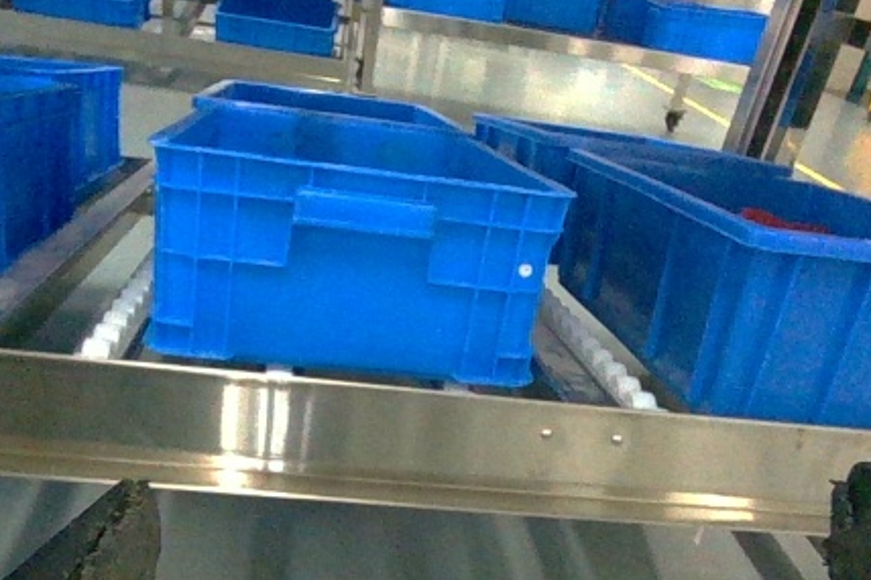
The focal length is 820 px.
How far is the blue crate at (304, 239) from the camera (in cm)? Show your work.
Physical size ≈ 29.6 cm
Endpoints: (157, 225), (544, 262)
Apparent size = sqrt((544 - 157)^2 + (262 - 225)^2) = 389 px
Depth = focal length * physical size / apparent size = 820 * 29.6 / 389 = 62.4 cm
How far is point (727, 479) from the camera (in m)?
0.637
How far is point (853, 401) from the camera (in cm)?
65.3
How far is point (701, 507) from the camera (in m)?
0.644
